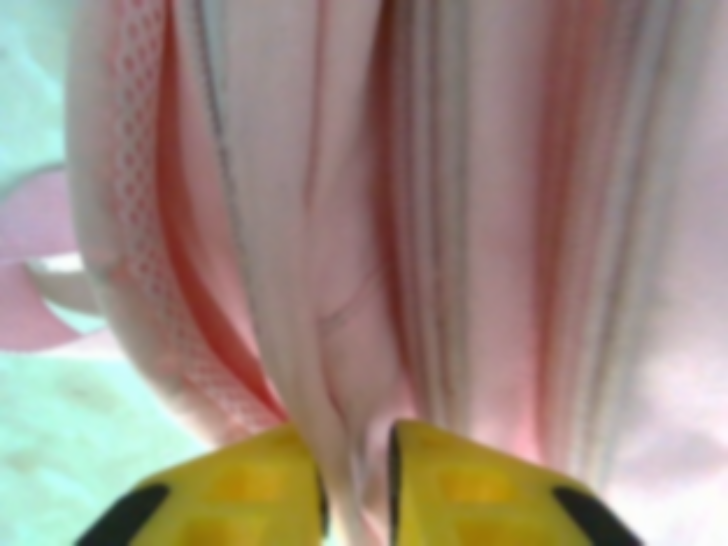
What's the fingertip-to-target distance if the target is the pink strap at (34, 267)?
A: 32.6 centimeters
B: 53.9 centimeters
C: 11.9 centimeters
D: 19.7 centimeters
C
